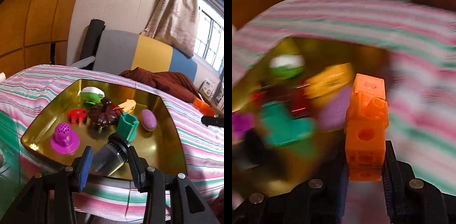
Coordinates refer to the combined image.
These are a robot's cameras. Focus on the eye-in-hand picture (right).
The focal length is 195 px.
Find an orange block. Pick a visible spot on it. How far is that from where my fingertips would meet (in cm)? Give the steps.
Where the fingertips would meet: at (365, 148), depth ≈ 12.9 cm
Orange block: at (367, 124), depth ≈ 9.9 cm
Forward = object depth − fingertip depth = 9.9 − 12.9 = -3.0 cm
Right of the fingertips ≈ 0.1 cm
Down from the fingertips ≈ -2.2 cm
Distance = √(forward² + right² + down²) = √((-3.0)² + 0.1² + (-2.2)²) = 3.7 cm
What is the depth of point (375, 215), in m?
0.176
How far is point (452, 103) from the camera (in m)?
0.240
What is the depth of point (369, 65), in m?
0.310
